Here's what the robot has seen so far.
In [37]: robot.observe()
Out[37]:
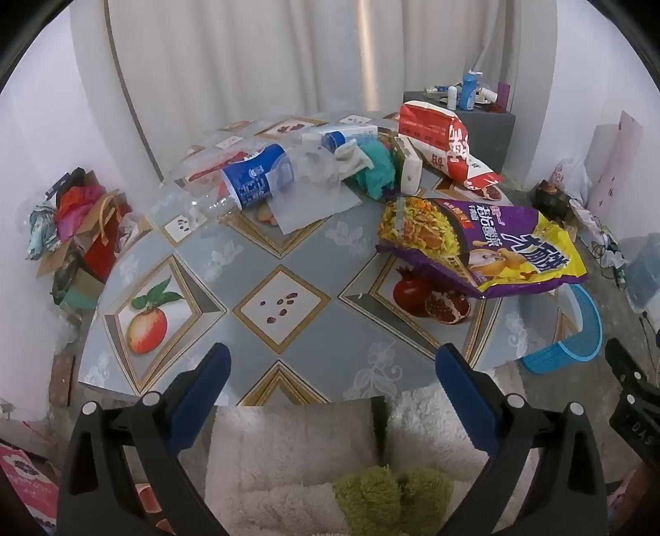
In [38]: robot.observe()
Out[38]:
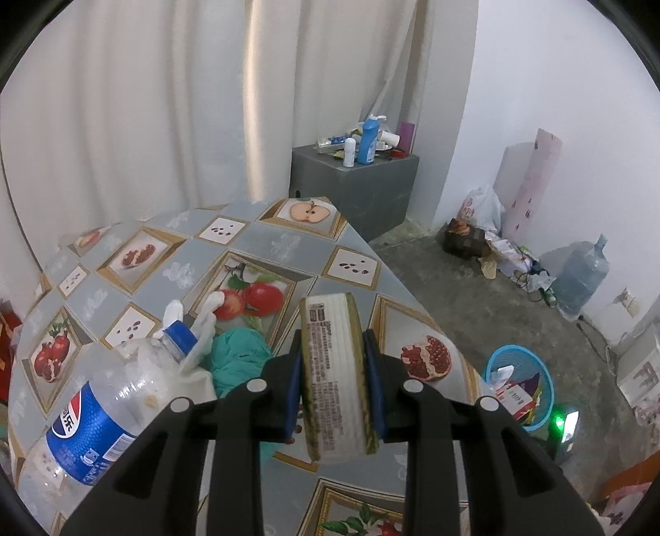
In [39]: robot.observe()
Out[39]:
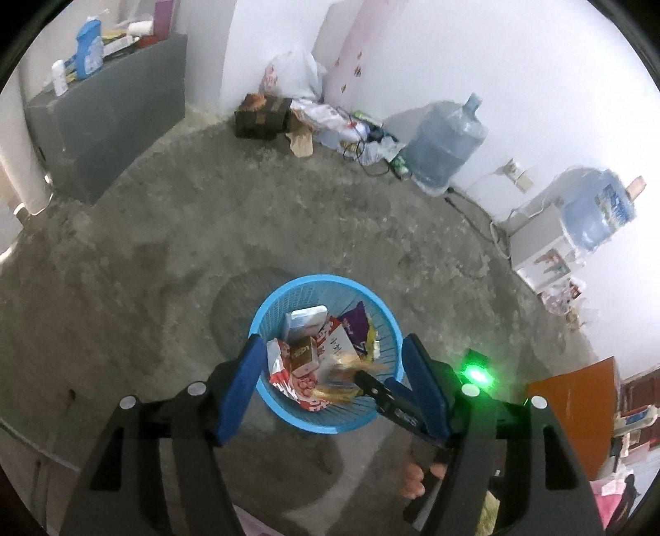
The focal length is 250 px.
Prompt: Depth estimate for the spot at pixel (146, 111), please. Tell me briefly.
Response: 529 mm, roughly.

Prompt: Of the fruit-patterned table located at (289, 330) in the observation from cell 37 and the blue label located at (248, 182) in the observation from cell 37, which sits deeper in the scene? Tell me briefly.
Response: the blue label

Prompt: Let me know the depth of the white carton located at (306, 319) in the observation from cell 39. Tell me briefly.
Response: I'd estimate 440 mm.

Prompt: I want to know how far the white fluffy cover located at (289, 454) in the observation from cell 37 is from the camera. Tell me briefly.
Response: 169 mm.

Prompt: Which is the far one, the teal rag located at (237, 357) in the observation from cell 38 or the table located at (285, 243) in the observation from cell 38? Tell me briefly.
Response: The table, I'd say.

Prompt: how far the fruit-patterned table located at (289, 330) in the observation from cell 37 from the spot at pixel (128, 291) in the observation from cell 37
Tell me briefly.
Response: I get 224 mm.

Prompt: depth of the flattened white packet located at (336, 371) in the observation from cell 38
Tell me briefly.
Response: Close to 96 mm.

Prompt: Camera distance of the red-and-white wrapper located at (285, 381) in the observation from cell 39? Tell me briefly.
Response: Maybe 367 mm.

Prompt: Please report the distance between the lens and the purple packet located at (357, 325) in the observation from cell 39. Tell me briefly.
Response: Looks like 431 mm.

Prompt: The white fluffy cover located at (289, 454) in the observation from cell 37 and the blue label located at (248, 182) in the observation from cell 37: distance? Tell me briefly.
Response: Around 279 mm.

